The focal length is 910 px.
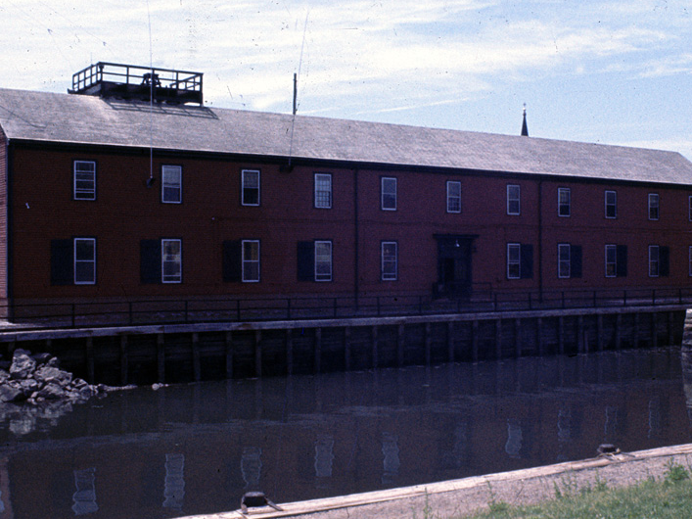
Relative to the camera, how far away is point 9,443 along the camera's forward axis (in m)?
21.4

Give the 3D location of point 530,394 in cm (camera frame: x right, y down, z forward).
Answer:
(576, 420, 2796)

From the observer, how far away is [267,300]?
120 ft

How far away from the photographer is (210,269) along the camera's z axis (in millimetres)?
35781

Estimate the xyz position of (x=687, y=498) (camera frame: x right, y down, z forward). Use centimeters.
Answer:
(344, 242, 889)

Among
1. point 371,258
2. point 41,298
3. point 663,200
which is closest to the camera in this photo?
point 41,298

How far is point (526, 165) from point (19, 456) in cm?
3052

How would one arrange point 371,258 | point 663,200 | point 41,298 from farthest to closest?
1. point 663,200
2. point 371,258
3. point 41,298

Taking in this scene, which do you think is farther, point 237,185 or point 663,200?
point 663,200

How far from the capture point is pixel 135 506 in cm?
1519

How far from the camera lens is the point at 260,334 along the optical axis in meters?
32.0

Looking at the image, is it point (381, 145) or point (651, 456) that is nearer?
point (651, 456)

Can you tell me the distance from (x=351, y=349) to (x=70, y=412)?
11227mm

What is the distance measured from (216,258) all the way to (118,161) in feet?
16.6

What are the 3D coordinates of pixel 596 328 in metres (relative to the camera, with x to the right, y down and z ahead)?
(11.20, 3.09, 39.91)

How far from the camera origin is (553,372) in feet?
110

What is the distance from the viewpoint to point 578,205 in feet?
149

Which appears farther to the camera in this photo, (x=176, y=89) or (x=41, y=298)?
(x=176, y=89)

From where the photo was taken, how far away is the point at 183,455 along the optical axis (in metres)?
19.4

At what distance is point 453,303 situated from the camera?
40367 millimetres

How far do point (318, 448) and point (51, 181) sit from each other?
701 inches

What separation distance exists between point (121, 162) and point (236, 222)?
4847 millimetres

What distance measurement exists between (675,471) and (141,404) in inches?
732
